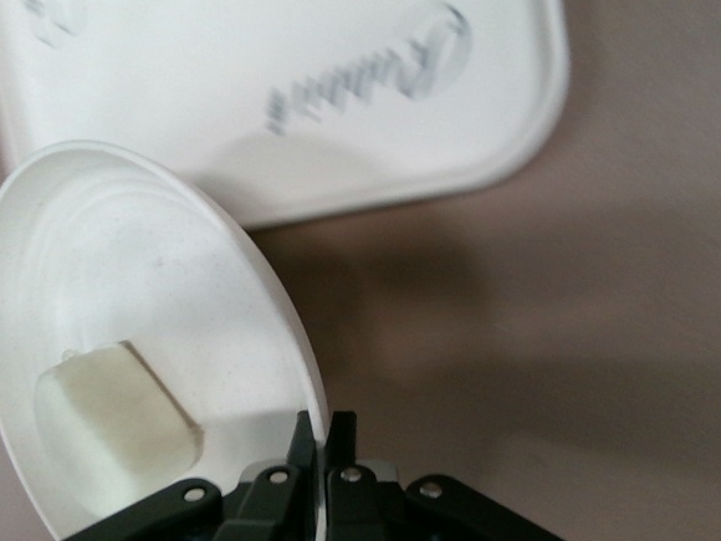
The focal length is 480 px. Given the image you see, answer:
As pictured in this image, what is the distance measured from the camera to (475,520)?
0.10 meters

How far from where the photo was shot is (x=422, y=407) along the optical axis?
0.20 metres

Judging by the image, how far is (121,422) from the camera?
7.61 inches

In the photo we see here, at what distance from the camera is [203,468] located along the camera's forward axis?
210mm

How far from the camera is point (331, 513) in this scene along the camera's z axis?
0.333 feet

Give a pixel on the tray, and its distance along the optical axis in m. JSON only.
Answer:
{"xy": [270, 51], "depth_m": 0.197}

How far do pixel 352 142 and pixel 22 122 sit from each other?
0.23 metres

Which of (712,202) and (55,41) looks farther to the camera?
(55,41)

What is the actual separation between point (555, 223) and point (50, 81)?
0.915 ft

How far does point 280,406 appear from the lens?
0.596 feet

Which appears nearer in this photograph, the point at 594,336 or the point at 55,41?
the point at 594,336

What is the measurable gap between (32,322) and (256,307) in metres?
0.14

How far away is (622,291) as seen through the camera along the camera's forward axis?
0.15m

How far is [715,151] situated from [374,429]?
0.16 meters

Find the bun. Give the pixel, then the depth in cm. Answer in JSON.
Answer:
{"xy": [113, 417], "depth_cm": 19.3}

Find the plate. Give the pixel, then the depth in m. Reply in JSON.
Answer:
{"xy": [121, 275], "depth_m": 0.211}

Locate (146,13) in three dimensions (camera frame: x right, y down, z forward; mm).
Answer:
(-103, -123, 226)

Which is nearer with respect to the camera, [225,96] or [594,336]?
[594,336]

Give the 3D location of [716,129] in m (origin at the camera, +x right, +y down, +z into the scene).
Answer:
(0.100, -0.039, 0.134)

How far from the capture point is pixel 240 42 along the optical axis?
0.20 metres
